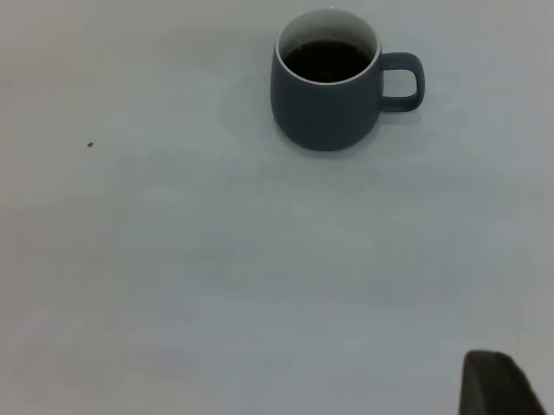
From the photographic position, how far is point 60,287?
50.9cm

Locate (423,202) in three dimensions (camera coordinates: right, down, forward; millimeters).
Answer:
(120, -4, 542)

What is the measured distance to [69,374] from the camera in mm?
475

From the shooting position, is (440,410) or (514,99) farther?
(514,99)

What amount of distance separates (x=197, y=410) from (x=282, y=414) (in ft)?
0.193

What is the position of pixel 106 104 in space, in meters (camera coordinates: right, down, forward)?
(-0.152, -0.092, 0.598)

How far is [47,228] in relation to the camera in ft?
1.756

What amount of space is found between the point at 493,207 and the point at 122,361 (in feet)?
1.025

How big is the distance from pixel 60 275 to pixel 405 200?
0.913ft

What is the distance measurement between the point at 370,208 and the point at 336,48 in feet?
0.451

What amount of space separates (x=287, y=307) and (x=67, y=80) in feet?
0.980

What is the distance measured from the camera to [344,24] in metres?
0.543

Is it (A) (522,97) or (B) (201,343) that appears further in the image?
(A) (522,97)

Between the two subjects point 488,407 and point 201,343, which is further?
point 201,343

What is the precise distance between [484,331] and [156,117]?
32.7cm

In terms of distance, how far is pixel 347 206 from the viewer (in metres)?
0.541

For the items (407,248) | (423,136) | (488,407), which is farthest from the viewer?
(423,136)

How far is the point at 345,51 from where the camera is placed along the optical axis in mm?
553

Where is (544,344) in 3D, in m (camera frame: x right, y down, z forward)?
(0.194, 0.100, 0.479)

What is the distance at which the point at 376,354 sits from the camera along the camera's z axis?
18.81 inches

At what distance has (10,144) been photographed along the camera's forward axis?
1.892 ft

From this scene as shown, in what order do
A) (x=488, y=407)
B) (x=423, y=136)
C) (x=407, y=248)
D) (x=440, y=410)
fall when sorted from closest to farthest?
1. (x=488, y=407)
2. (x=440, y=410)
3. (x=407, y=248)
4. (x=423, y=136)

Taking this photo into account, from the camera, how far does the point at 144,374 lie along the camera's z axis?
1.554 ft
